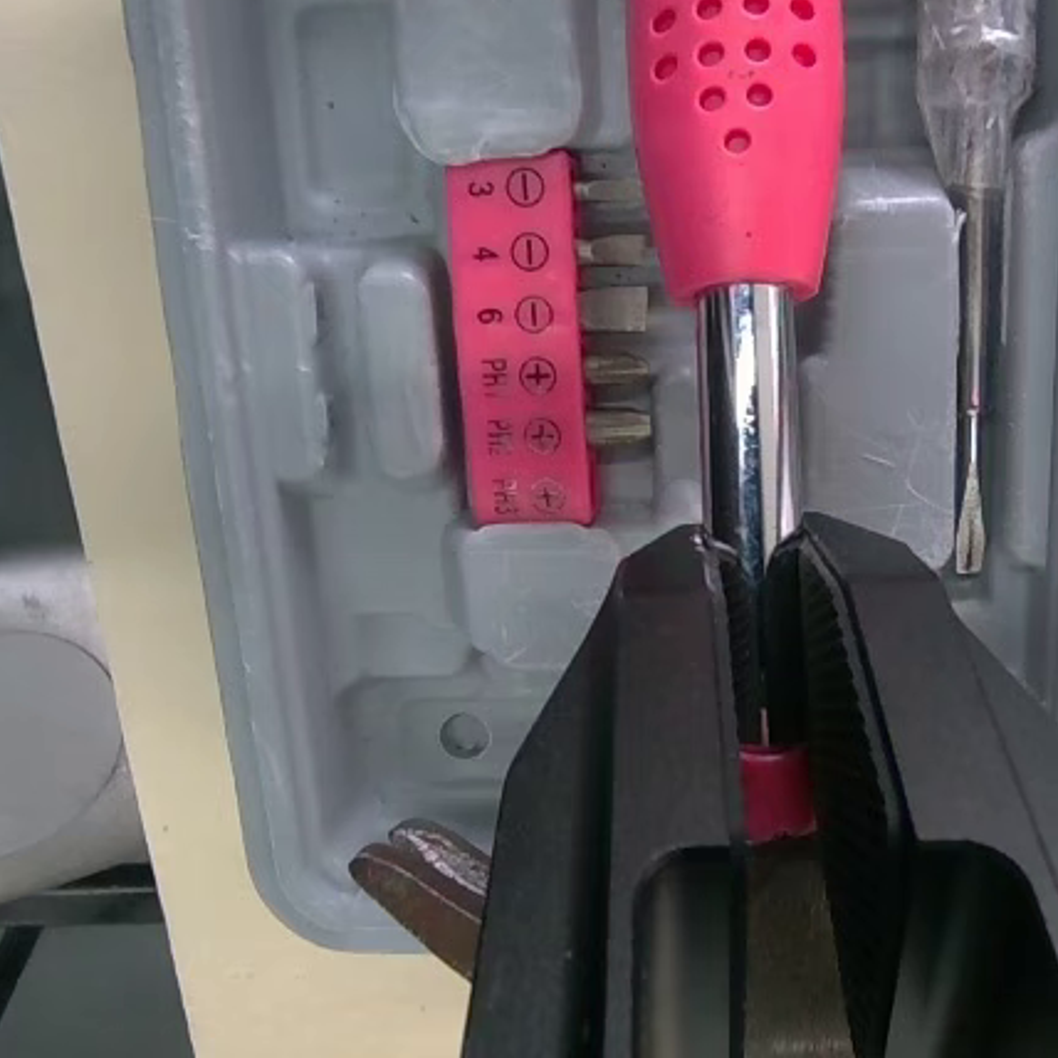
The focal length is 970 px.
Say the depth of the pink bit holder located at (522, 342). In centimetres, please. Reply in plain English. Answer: Along the camera's viewing axis, the pink bit holder located at (522, 342) is 12.5 cm out.
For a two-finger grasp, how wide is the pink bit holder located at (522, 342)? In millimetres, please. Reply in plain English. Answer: The breadth of the pink bit holder located at (522, 342) is about 17 mm.
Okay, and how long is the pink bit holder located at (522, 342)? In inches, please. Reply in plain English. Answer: Lengthwise, the pink bit holder located at (522, 342) comes in at around 1.8 in.
